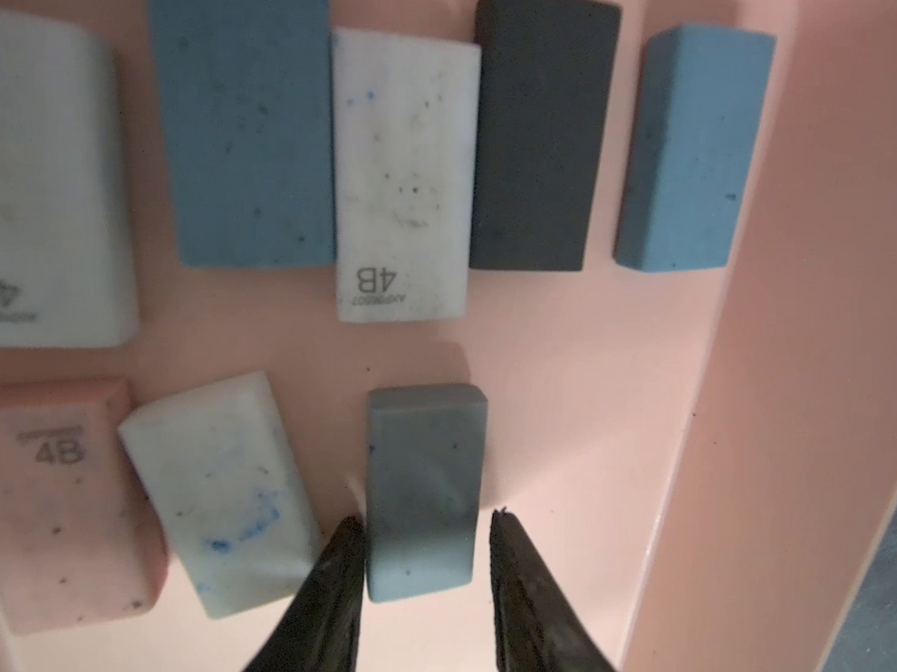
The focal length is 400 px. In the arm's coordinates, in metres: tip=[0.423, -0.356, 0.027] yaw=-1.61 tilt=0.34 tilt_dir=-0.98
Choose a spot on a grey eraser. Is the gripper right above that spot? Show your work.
Grey eraser: pixel (423, 463)
Spot straight below the gripper: (427, 544)
Error right in the picture ≈ -0.003 m
Error up in the picture ≈ 0.027 m
Picture right, in the arm's axes = (cos(yaw), sin(yaw)) = (cos(-1.61), sin(-1.61)) = (-0.039, -0.999)
Picture up, in the arm's axes = (-sin(yaw), cos(yaw)) = (0.999, -0.039)
Move = error right × picture right + error up × picture up = -0.003 × (-0.039, -0.999) + 0.027 × (0.999, -0.039) = (0.027, 0.002) m
Target = tip + move = (0.423, -0.356) + (0.027, 0.002) = (0.450, -0.354) m
Length of the move = √(0.027² + 0.002²) = 0.027 m
Lined up (within 0.02 m)? 0.027 ≥ 0.02, so no
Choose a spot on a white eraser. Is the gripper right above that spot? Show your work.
White eraser: pixel (221, 488)
Spot straight below the gripper: (427, 544)
Error right in the picture ≈ -0.041 m
Error up in the picture ≈ 0.025 m
Picture right, in the arm's axes = (cos(yaw), sin(yaw)) = (cos(-1.61), sin(-1.61)) = (-0.039, -0.999)
Picture up, in the arm's axes = (-sin(yaw), cos(yaw)) = (0.999, -0.039)
Move = error right × picture right + error up × picture up = -0.041 × (-0.039, -0.999) + 0.025 × (0.999, -0.039) = (0.027, 0.040) m
Target = tip + move = (0.423, -0.356) + (0.027, 0.040) = (0.450, -0.316) m
Length of the move = √(0.027² + 0.040²) = 0.048 m
Lined up (within 0.02 m)? 0.048 ≥ 0.02, so no
